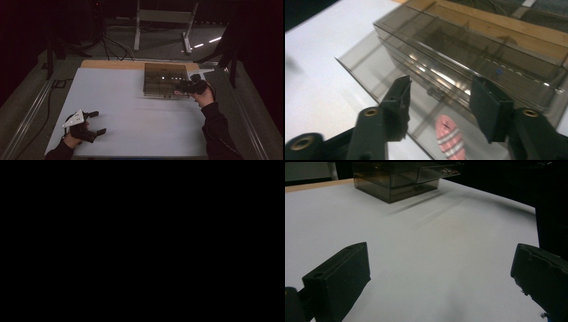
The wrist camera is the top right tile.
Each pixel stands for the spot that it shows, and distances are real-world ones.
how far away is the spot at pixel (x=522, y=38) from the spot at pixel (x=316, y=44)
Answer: 18.8 in
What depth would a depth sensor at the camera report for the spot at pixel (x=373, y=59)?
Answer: 12.8 in
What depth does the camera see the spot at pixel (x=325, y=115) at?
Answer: 10.4 in
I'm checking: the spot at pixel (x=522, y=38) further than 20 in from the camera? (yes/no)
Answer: No
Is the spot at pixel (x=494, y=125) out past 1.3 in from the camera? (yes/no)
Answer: Yes
